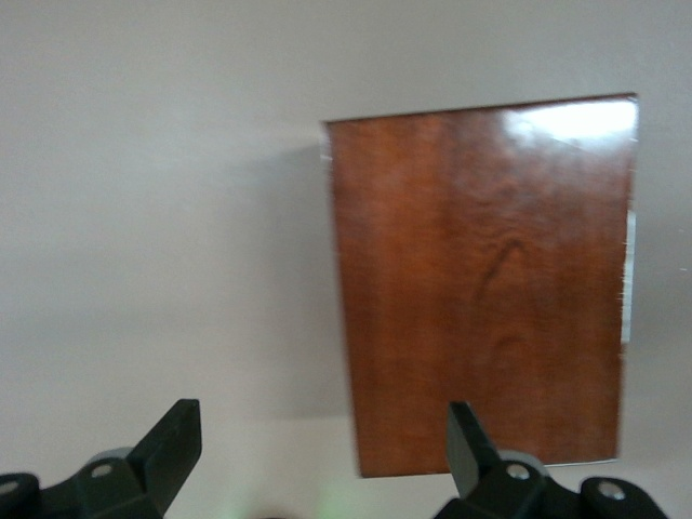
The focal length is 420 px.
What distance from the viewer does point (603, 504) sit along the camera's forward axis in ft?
0.297

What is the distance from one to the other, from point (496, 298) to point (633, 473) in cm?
50.4

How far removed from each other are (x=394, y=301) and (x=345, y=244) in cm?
6.7

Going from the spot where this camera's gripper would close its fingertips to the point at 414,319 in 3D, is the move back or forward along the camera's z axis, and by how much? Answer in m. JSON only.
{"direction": "forward", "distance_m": 0.217}

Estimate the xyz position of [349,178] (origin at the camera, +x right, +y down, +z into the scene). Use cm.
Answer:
(0.0, -7.2, 35.6)

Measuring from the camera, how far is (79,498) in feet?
0.324

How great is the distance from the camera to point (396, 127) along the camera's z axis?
34.6cm

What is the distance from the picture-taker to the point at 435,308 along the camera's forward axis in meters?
0.378

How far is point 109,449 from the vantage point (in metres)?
0.666

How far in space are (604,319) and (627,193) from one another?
0.370ft

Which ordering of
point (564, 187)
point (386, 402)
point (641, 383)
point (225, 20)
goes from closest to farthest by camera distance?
point (564, 187), point (386, 402), point (225, 20), point (641, 383)

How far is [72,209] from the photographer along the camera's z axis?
58.4cm

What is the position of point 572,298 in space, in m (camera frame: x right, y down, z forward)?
(0.199, 0.031, 0.372)

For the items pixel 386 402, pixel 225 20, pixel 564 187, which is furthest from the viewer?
pixel 225 20

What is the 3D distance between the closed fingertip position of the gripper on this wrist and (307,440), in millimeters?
534

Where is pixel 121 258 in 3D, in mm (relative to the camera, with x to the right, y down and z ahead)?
(-327, -7, 598)

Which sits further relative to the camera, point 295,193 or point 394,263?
point 295,193

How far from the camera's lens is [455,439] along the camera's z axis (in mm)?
139

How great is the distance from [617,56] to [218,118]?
0.515 metres

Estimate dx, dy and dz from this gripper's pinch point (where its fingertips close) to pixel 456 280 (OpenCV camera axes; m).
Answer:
(0.106, -0.048, 0.208)

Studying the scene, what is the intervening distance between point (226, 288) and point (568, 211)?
44.6 cm

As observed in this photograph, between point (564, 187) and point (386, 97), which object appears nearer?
point (564, 187)

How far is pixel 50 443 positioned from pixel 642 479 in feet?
3.076

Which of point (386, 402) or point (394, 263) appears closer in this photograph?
point (394, 263)

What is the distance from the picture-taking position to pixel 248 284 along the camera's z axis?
60.0cm

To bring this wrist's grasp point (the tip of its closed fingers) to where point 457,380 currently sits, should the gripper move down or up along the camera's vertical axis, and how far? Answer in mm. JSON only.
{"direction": "down", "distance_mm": 46}

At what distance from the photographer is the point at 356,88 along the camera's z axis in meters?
0.539
